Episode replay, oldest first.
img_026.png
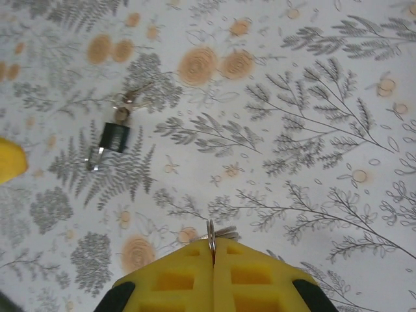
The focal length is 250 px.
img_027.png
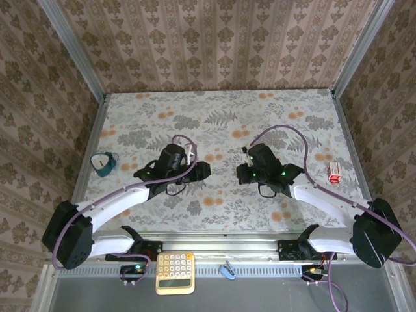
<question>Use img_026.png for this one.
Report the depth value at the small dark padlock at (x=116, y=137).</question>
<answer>26.3 cm.</answer>
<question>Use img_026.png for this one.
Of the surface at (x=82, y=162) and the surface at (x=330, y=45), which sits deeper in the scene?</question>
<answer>The surface at (x=82, y=162).</answer>
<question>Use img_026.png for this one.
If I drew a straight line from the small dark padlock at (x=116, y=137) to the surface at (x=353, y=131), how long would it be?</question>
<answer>21.8 cm.</answer>
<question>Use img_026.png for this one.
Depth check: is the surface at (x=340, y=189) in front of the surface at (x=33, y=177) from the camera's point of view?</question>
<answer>Yes.</answer>
